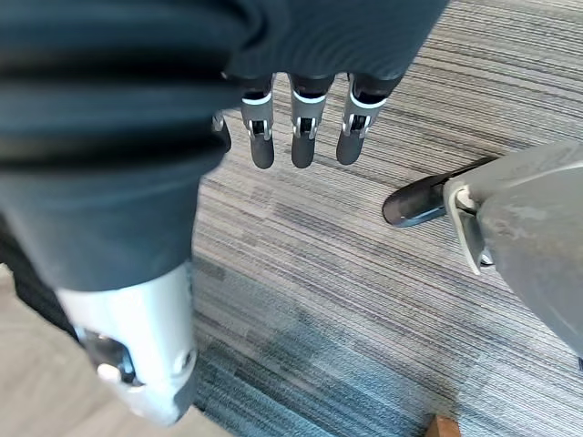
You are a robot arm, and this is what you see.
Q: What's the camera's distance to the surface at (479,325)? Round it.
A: 50cm
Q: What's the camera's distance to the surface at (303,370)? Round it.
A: 62cm
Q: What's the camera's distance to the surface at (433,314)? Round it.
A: 52cm
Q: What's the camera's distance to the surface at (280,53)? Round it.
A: 6cm
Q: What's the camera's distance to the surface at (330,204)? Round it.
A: 56cm
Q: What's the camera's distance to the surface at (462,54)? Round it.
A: 47cm
